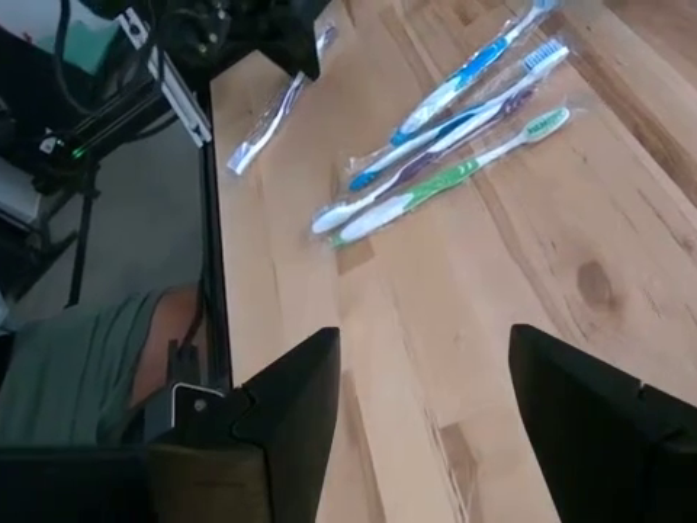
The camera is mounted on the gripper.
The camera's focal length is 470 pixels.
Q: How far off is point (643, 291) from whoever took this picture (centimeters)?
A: Maybe 23.3 centimeters.
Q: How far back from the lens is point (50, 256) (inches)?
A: 96.2 inches from the camera.
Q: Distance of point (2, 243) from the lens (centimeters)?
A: About 246.3 centimeters.
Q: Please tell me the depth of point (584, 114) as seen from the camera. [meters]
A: Looks like 0.297 meters.
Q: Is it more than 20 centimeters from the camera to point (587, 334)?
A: Yes.
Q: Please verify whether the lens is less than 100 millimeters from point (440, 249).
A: No.
